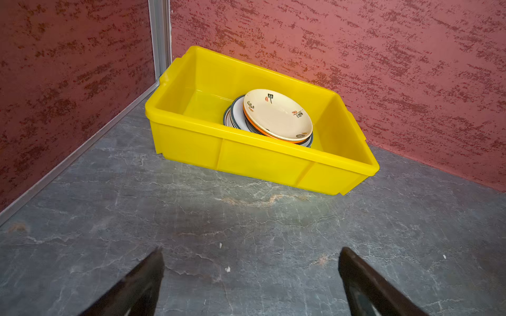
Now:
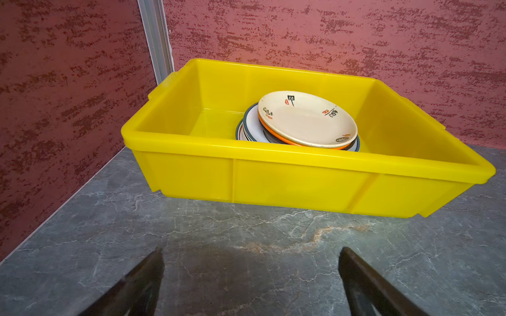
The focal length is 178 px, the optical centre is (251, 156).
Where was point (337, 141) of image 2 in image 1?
[296, 136]
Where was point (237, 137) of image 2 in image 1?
[224, 120]
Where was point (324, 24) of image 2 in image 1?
[305, 40]
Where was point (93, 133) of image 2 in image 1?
[99, 97]
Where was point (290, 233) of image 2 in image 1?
[254, 195]
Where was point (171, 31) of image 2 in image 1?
[173, 12]
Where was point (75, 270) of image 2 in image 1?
[101, 200]
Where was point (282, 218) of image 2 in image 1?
[250, 185]
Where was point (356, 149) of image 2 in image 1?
[308, 144]
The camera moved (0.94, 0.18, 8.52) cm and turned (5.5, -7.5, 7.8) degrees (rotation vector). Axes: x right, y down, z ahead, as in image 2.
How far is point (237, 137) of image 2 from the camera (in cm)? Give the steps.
Match in image 1: (224, 120)
Lens distortion: small
Corrected for the turn = (224, 120) rotated by (-5.5, 7.5, -7.8) degrees = (244, 140)
Shift in x = 244 - 237 = 7 px, too small to triangulate
Estimated depth ≈ 28.6 cm
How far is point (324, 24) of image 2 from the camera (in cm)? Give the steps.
Match in image 1: (305, 40)
Lens distortion: small, but non-square pixels can throw off triangulation
Estimated depth ≈ 33.6 cm
